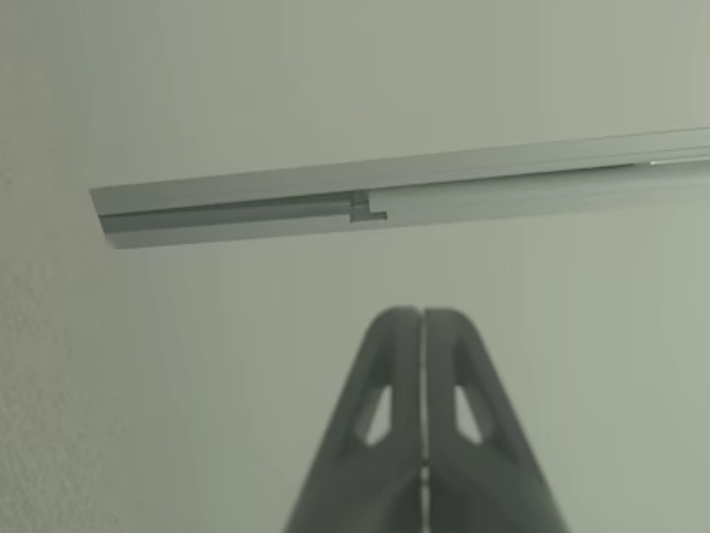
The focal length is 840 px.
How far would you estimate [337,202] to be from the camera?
81.6 cm

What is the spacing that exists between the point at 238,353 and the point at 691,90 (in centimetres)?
52.3

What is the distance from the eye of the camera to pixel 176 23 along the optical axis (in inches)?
28.77

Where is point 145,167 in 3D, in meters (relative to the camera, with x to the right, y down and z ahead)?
(-0.190, -0.093, 0.801)

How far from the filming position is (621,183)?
0.78m

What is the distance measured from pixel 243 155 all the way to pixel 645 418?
52.5 centimetres

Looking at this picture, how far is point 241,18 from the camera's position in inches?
28.60

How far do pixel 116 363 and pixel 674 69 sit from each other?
540 mm

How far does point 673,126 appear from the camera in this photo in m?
0.75

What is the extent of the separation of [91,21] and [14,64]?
378 mm

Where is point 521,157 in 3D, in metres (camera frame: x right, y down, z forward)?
(0.157, -0.103, 0.775)

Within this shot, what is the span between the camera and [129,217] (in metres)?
0.84

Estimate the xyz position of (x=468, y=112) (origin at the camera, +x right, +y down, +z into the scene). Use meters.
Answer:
(0.105, -0.141, 0.758)

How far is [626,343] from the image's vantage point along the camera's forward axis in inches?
34.39

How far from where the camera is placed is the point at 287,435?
0.96 m

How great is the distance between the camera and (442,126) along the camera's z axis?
2.516 ft
